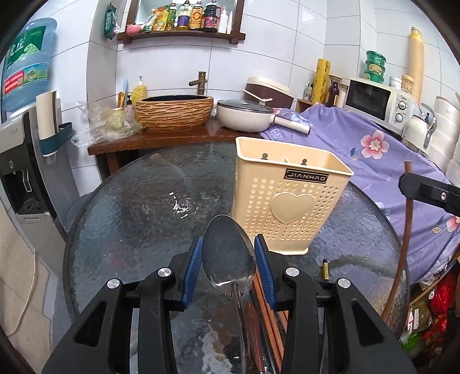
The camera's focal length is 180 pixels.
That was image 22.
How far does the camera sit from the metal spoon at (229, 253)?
Around 0.107 m.
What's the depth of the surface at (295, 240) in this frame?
Around 0.242 m.
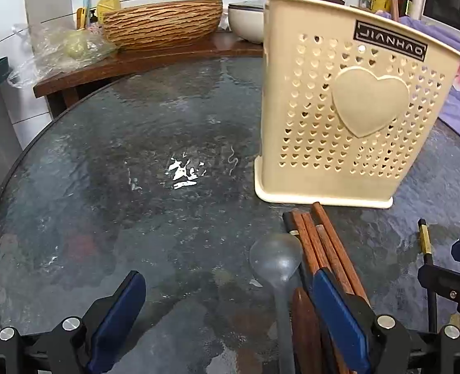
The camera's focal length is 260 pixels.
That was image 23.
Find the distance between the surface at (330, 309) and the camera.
Around 0.090 m.
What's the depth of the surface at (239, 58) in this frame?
Around 0.562 m.
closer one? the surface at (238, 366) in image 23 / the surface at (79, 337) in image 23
The surface at (79, 337) in image 23.
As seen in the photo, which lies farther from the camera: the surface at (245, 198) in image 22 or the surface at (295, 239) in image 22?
The surface at (295, 239) in image 22.
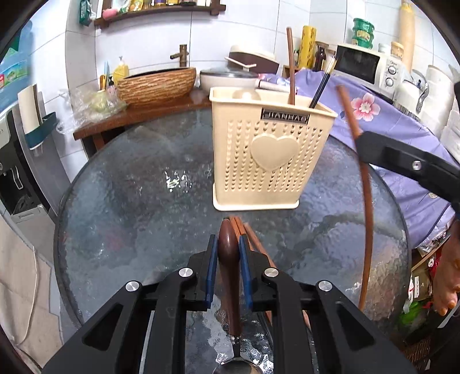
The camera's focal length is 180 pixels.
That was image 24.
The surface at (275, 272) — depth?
Around 0.078 m.
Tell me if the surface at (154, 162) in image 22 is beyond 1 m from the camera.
No.
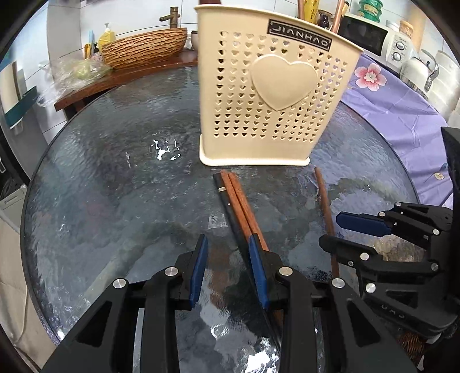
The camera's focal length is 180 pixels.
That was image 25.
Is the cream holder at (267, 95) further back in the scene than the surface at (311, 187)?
No.
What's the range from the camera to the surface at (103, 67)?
Around 0.422 m.
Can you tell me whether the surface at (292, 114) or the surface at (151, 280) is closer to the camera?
The surface at (151, 280).
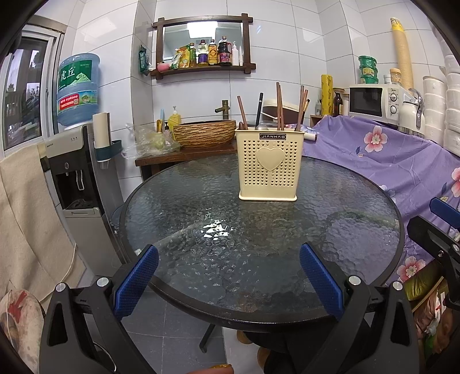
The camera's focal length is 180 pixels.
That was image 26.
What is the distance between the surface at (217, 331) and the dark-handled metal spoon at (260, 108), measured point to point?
Around 0.943 m.
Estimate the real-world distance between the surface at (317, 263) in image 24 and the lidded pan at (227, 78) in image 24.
Around 0.718 m.
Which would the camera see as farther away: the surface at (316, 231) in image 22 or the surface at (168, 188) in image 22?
The surface at (168, 188) in image 22.
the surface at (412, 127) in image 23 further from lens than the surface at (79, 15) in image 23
No.
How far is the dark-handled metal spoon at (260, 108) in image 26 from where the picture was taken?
Around 0.364 m.
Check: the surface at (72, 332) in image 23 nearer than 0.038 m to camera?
No.
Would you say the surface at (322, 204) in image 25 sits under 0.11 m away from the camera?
No.
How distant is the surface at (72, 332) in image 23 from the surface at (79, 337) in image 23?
Around 0.003 m.
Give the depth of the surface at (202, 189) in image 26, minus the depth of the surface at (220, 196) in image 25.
0.302 m.
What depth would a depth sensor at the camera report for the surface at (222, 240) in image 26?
Around 0.282 m.
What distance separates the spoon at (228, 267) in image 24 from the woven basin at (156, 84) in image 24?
Around 0.704 m.
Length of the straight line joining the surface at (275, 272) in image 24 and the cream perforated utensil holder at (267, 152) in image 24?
Around 0.139 m.
